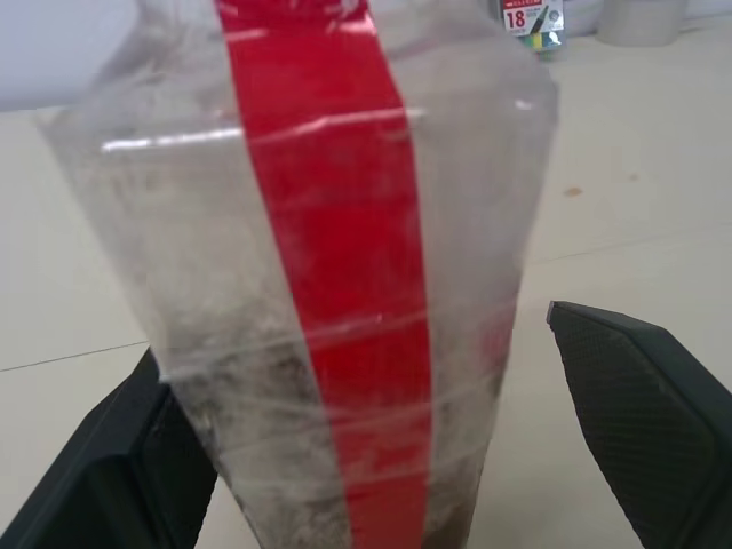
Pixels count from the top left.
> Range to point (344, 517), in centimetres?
6.5 centimetres.
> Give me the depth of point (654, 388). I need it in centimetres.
6.6 centimetres.
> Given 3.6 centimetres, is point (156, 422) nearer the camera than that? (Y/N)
N.
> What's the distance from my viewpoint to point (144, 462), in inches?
2.3 inches.
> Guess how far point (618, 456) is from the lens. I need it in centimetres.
7.4 centimetres.
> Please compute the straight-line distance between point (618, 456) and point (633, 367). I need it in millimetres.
16 millimetres.
